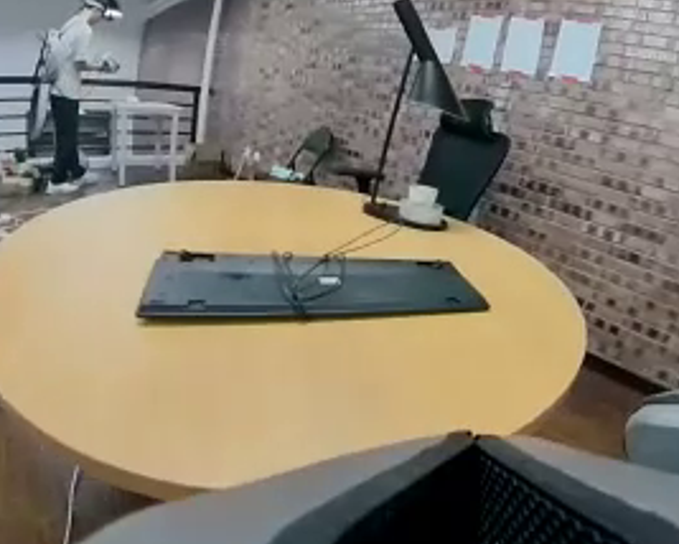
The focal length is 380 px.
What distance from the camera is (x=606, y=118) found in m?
1.38

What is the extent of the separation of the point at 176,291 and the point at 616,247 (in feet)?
5.76

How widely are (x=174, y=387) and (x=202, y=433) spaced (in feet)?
0.21

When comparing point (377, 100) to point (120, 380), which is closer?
point (120, 380)

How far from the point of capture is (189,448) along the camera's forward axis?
0.933 ft

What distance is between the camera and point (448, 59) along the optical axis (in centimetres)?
203.7

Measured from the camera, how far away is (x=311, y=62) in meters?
3.13

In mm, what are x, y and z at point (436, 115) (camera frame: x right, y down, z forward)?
(547, -956, 2174)

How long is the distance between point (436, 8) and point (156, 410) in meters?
2.56

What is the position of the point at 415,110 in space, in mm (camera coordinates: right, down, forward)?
(445, -1033, 2305)

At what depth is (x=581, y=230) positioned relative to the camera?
1.58 metres

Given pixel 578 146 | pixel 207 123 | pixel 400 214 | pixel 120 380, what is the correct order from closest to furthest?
1. pixel 120 380
2. pixel 400 214
3. pixel 578 146
4. pixel 207 123

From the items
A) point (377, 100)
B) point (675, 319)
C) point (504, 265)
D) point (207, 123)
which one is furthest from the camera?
point (207, 123)

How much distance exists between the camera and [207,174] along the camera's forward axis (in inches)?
177.29

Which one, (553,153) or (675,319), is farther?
(553,153)

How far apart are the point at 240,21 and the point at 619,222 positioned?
459.9 cm

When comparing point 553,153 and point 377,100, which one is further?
point 377,100

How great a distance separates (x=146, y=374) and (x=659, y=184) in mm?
1836

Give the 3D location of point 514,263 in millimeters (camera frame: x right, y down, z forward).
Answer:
(363, -17, 747)

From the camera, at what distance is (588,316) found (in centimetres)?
161.2

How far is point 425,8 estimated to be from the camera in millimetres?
2115

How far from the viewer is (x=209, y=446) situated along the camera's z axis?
0.949 ft

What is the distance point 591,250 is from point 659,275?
353mm
